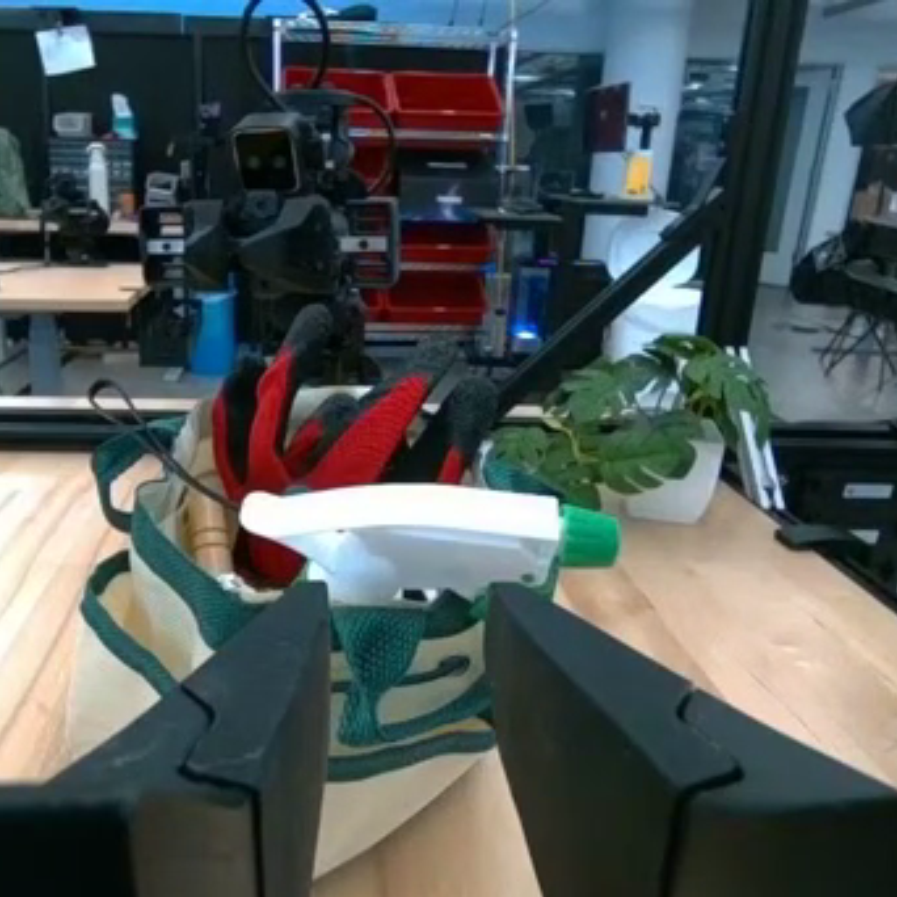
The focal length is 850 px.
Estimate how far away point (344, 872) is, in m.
0.311
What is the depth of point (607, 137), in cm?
390.1
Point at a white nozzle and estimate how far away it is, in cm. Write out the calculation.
Pixel: (413, 536)
Edges: (289, 549), (564, 533)
Size in pixels = sqrt((564 - 289)**2 + (549 - 533)**2) = 275 px
True size ~ 6.8 cm
Depth = focal length * true size / size in pixels = 850 * 6.8 / 275 = 21.0 cm
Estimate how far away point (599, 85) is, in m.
4.397
